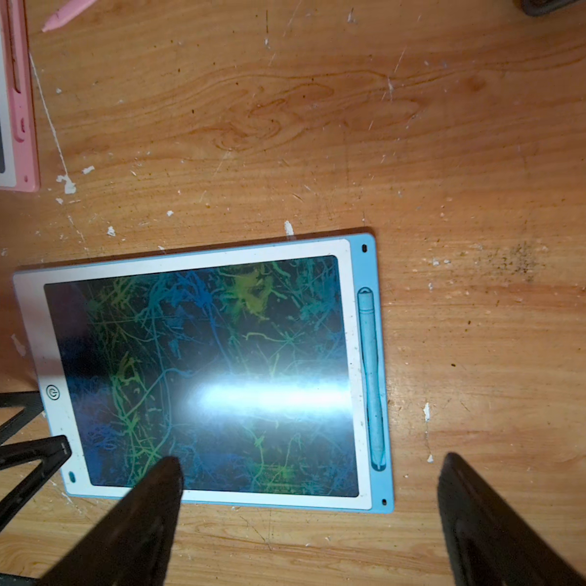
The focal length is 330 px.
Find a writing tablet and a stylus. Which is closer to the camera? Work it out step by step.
Writing tablet: pixel (212, 357), depth ≈ 24.3 cm
Stylus: pixel (365, 296), depth ≈ 21.3 cm
Comparison: 21.3 < 24.3
Closer: stylus
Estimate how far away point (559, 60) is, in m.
0.175
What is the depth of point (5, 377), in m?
0.283
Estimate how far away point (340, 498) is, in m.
0.244
